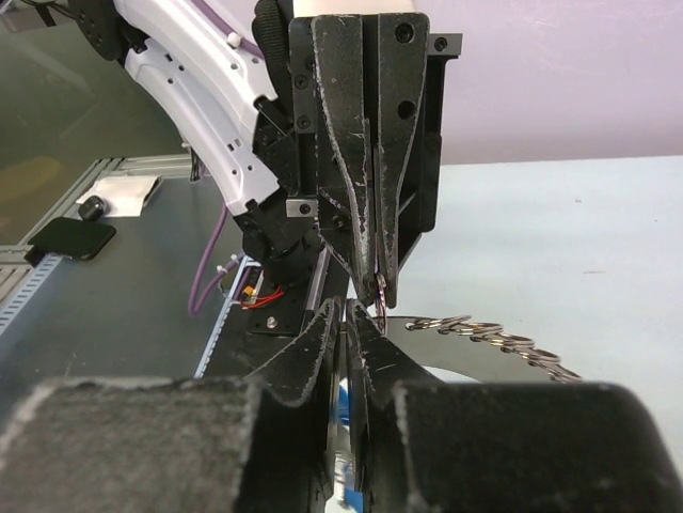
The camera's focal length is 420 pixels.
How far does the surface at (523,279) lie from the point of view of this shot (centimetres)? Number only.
53.5
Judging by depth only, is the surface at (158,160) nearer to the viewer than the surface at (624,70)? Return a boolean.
False
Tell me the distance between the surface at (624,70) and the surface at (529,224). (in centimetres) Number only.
27.8
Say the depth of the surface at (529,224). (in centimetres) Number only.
59.6
